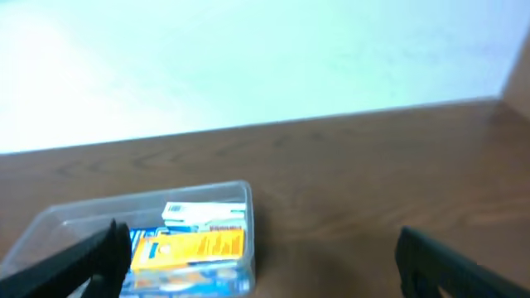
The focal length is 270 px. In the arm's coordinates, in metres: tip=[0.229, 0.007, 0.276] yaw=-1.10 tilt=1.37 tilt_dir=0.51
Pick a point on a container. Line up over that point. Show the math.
Container: pixel (67, 223)
Going straight down, the gripper lands: below the picture
Offset right in the picture ≈ -0.340 m
Offset up in the picture ≈ 0.205 m
Picture right, in the arm's axes = (cos(yaw), sin(yaw)) = (cos(-1.10), sin(-1.10)) = (0.454, -0.891)
Picture up, in the arm's axes = (-sin(yaw), cos(yaw)) = (0.891, 0.454)
Move = offset right * picture right + offset up * picture up = -0.340 * (0.454, -0.891) + 0.205 * (0.891, 0.454) = (0.028, 0.396) m
Target = tip + move = (0.229, 0.007) + (0.028, 0.396) = (0.257, 0.403) m
Distance to move = sqrt(0.028^2 + 0.396^2) = 0.397 m
Lined up before the move (within 0.02 m)? 0.397 >= 0.02, so no
